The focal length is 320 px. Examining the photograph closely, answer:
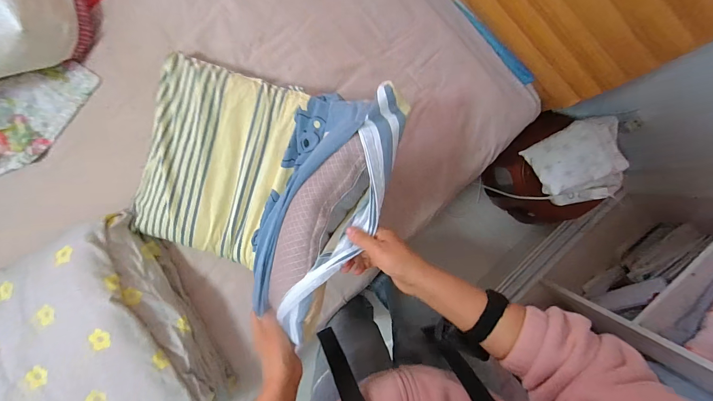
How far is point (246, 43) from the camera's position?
2.576ft

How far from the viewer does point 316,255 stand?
1.509ft

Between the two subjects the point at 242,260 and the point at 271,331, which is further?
the point at 242,260

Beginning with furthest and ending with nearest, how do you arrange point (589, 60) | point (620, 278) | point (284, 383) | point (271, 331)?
point (620, 278) > point (589, 60) > point (271, 331) > point (284, 383)

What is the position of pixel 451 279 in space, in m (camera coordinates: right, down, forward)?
(0.116, 0.096, 0.393)

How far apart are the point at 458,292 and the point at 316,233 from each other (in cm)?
20.0

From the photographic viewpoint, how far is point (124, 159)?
0.841 metres

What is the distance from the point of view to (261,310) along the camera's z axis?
0.496m

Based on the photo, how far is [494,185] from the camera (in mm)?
1262

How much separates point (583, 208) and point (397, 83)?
76.2 cm

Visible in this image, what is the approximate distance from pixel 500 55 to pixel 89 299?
103.8cm

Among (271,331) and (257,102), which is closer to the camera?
(271,331)

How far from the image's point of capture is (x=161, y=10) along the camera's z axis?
76.1 cm

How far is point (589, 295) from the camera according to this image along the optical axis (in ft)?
4.059

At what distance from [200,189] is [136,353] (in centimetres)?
34.9

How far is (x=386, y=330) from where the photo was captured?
0.816m

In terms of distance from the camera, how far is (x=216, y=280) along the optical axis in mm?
824

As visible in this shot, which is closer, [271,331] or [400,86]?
[271,331]

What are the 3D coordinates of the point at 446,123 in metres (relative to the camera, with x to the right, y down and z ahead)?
(0.222, -0.191, 0.798)

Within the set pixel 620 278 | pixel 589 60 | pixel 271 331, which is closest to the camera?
pixel 271 331

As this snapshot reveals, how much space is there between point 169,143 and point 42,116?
327 millimetres

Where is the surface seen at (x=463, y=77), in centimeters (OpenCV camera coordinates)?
(26.0, -30.2, 78.7)

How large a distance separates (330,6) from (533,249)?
1.066m
